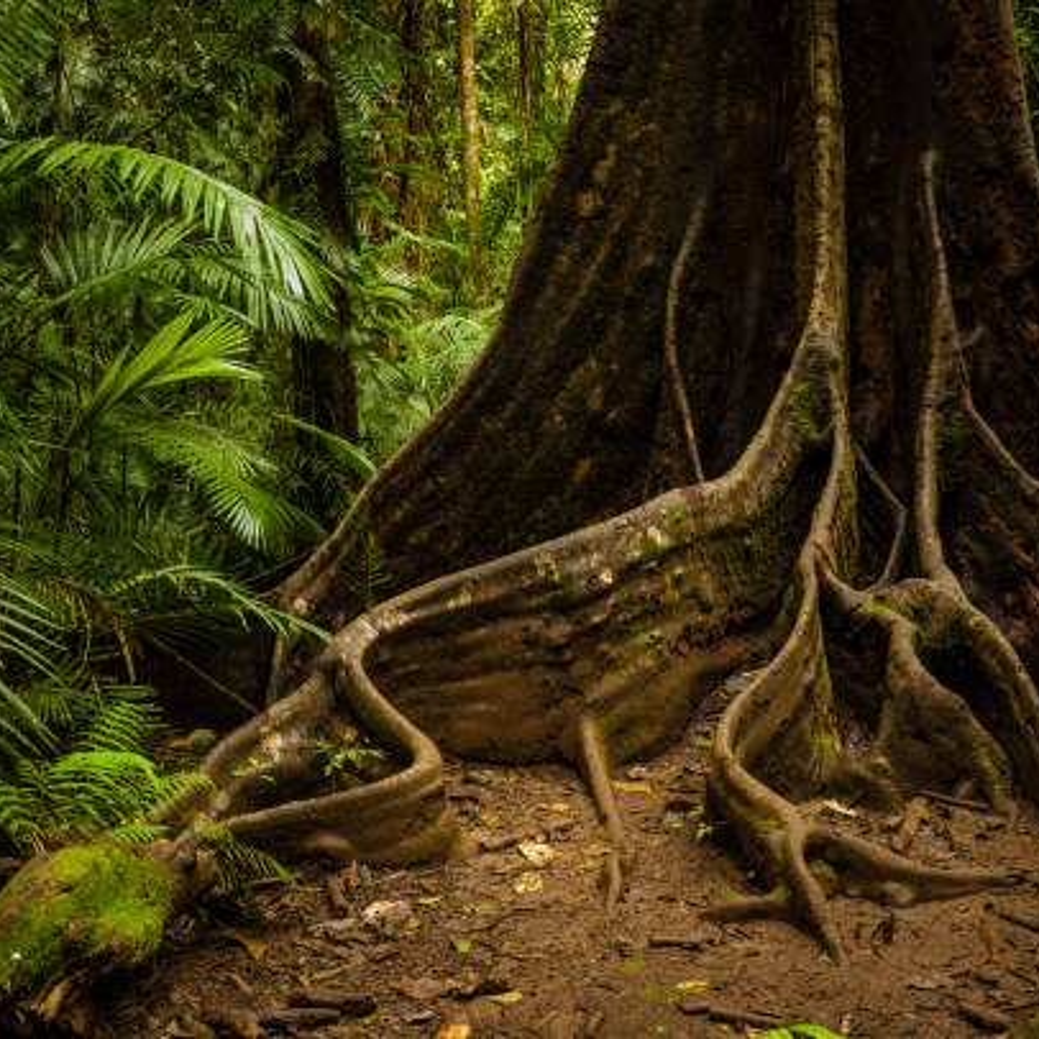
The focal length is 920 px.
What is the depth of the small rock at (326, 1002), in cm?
217.8
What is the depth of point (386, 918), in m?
2.574
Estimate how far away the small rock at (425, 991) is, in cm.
223.4
